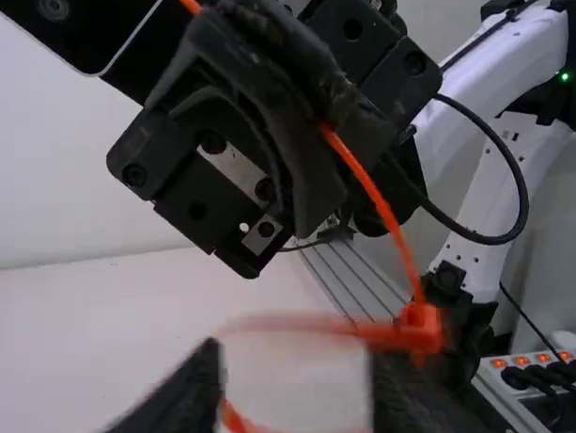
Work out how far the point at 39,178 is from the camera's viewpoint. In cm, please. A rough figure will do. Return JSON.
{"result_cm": 75}
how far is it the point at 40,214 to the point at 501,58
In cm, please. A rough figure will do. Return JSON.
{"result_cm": 85}
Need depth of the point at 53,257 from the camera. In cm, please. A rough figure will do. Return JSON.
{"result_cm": 82}
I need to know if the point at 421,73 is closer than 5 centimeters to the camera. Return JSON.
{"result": false}
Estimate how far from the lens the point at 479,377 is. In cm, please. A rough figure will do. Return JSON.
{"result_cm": 49}
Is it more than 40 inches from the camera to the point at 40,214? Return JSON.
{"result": false}
